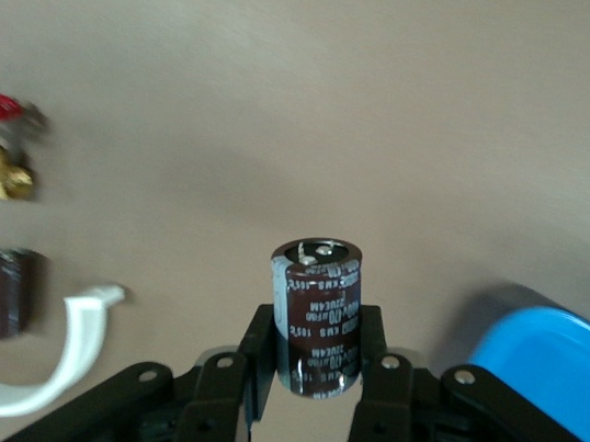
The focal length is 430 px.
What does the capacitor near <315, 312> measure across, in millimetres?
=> 29 millimetres wide.
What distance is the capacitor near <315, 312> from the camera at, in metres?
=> Depth: 0.137 metres.
